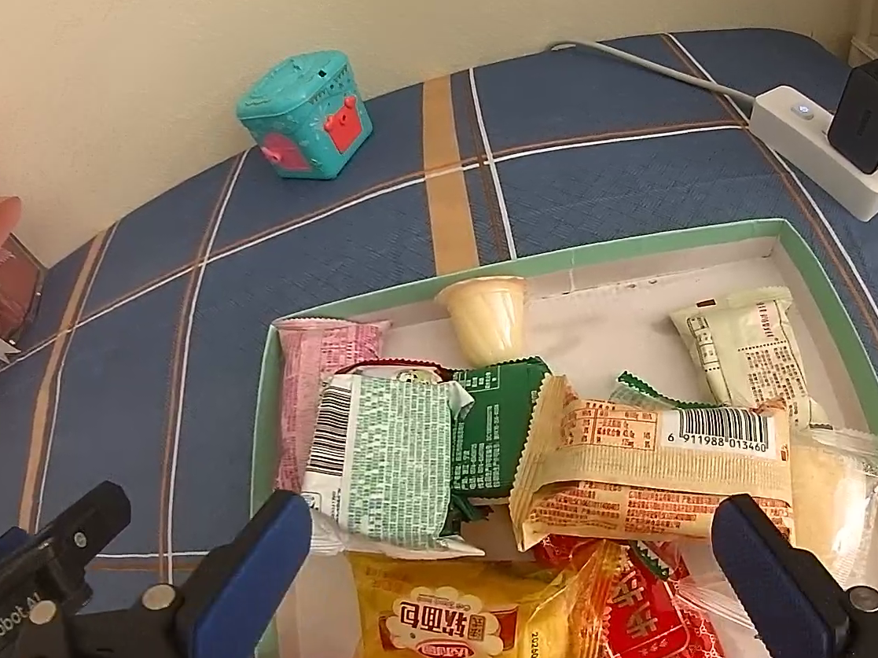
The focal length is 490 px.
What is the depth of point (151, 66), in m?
0.30
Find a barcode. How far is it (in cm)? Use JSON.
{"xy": [719, 431], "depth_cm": 13.8}
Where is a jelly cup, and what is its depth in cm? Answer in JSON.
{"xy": [488, 310], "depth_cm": 21.9}
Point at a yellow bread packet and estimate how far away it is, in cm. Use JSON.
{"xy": [467, 632], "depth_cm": 13.5}
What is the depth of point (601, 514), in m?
0.14
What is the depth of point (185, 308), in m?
0.30
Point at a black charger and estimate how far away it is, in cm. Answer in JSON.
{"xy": [874, 117], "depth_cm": 19.9}
